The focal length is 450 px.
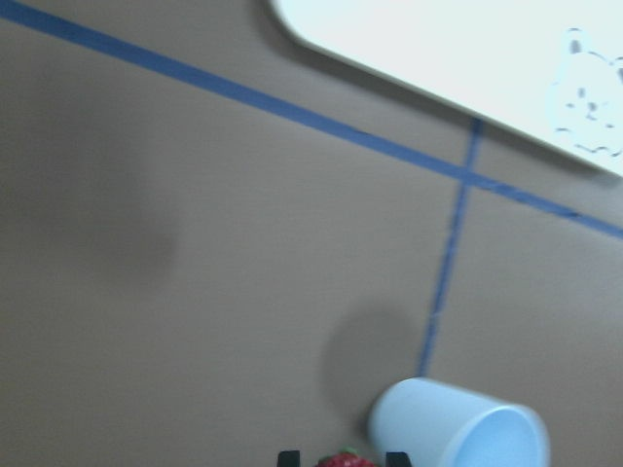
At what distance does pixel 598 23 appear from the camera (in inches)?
15.36

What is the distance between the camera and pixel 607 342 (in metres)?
0.412

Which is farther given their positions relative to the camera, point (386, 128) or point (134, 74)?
point (386, 128)

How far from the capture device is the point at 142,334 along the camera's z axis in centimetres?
24.1

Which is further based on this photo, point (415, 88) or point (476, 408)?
point (415, 88)

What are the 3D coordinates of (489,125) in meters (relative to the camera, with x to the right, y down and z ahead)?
(0.133, -0.083, 0.340)

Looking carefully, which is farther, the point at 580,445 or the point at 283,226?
the point at 580,445

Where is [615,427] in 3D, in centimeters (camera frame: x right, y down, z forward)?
(28.5, 18.0, 42.2)

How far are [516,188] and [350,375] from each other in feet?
0.640

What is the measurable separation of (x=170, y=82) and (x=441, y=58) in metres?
0.187

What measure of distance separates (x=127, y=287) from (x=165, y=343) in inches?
1.47

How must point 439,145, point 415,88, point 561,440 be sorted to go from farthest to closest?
1. point 561,440
2. point 439,145
3. point 415,88

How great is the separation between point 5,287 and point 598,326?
449 millimetres

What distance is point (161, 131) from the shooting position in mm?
241

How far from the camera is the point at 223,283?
259mm

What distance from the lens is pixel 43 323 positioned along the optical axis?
22.1 cm

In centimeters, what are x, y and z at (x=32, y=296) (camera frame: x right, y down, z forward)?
(-13.6, 2.9, 21.9)

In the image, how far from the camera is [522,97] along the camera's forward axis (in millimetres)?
352

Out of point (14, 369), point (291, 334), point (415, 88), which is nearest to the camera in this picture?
point (14, 369)

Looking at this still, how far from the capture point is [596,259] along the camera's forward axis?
0.400 metres

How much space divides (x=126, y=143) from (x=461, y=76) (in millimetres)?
233

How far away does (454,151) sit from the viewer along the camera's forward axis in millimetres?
327

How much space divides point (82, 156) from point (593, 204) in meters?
0.399
